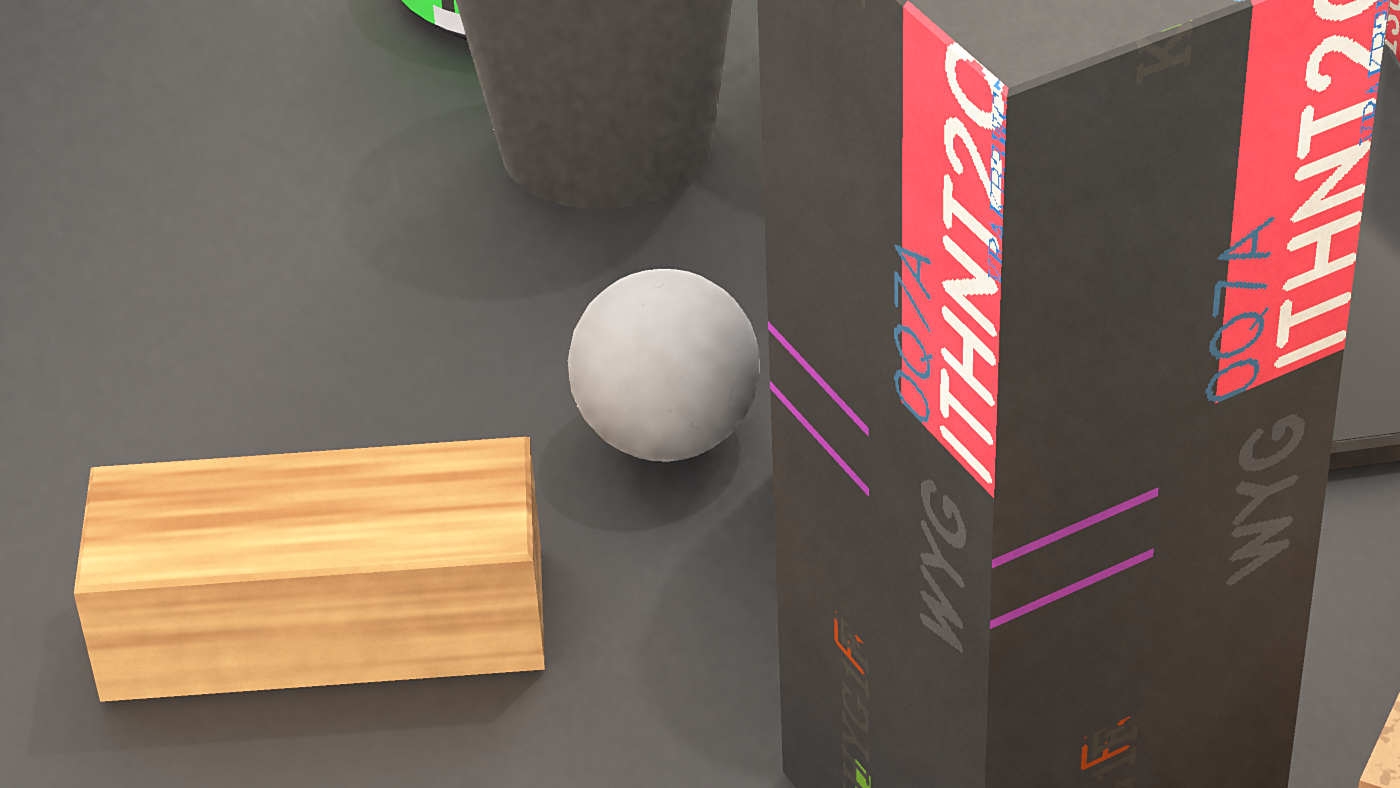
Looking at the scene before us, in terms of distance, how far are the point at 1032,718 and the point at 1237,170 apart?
4.25 inches

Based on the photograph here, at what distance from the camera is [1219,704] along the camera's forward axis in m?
0.542

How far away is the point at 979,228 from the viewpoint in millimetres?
447

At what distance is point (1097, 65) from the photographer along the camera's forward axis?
431mm

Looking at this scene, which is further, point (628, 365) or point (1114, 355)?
point (628, 365)

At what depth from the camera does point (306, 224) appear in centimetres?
75.5

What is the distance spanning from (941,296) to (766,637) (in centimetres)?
18.6

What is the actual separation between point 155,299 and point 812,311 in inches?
10.54

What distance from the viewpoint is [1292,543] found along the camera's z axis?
0.525 metres

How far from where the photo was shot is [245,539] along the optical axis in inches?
24.37

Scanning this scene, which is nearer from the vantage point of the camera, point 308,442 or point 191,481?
point 191,481

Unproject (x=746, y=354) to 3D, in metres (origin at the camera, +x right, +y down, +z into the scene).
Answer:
(0.010, -0.009, 0.664)

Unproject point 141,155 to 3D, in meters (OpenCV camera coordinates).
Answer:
(-0.144, -0.061, 0.780)

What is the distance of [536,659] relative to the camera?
631mm

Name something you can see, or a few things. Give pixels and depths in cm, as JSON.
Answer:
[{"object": "ball", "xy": [664, 365], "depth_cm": 65.3}]

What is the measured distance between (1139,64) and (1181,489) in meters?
0.091

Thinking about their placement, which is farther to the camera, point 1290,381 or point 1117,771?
point 1117,771

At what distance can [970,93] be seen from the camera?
0.435 m
